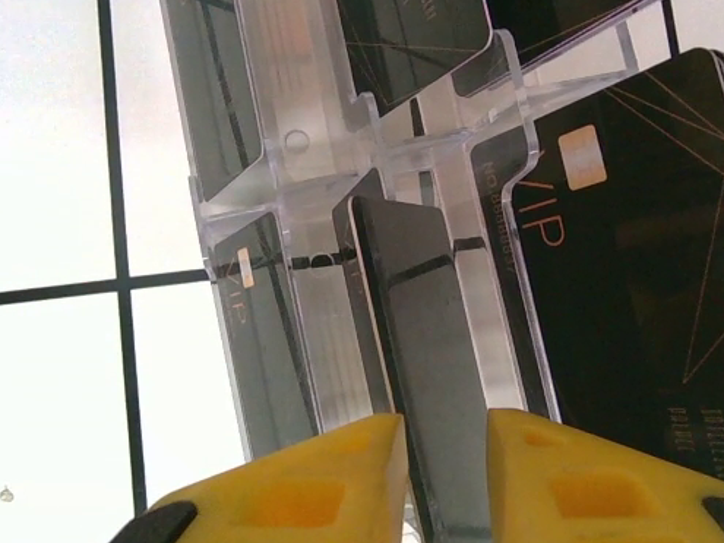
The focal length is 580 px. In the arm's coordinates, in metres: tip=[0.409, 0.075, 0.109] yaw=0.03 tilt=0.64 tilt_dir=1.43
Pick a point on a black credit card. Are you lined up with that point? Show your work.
Black credit card: at (401, 13)
Going straight down, the gripper lands at: (406, 383)
Gap right in the picture ≈ -0.005 m
Gap up in the picture ≈ 0.088 m
Picture right, in the arm's axes = (cos(yaw), sin(yaw)) = (cos(0.03), sin(0.03)) = (1.000, 0.030)
Picture up, in the arm's axes = (-sin(yaw), cos(yaw)) = (-0.030, 1.000)
Move = gap right * picture right + gap up * picture up = -0.005 * (1.000, 0.030) + 0.088 * (-0.030, 1.000) = (-0.008, 0.088) m
New position = tip + move = (0.409, 0.075) + (-0.008, 0.088) = (0.401, 0.163) m
Length of the move = sqrt((-0.008)^2 + 0.088^2) = 0.088 m
Lined up (within 0.02 m)? 0.088 >= 0.02, so no
